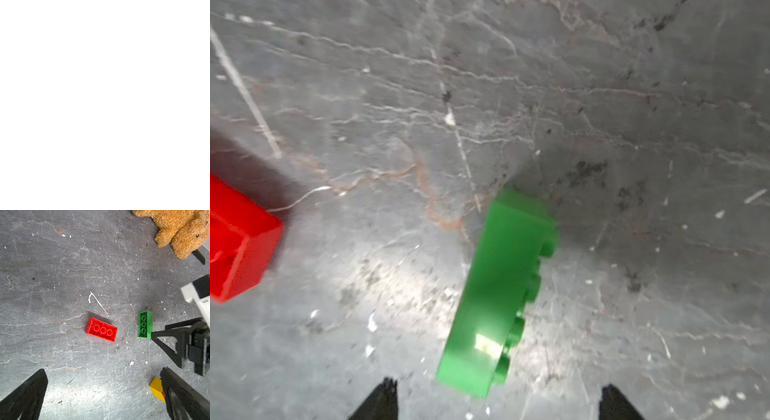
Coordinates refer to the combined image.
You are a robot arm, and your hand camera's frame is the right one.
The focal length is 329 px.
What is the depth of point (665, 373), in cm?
13.9
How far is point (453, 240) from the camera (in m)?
0.138
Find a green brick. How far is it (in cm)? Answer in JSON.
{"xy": [502, 284], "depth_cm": 10.7}
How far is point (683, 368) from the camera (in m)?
0.137
